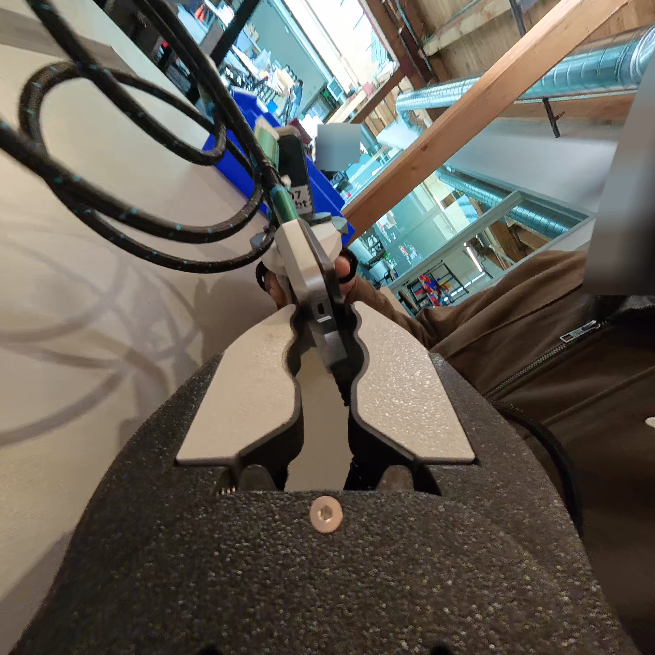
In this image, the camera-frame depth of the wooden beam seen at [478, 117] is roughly 58.5 in.
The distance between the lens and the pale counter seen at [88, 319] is 6.6 in.
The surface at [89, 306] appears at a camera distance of 6.7 in.
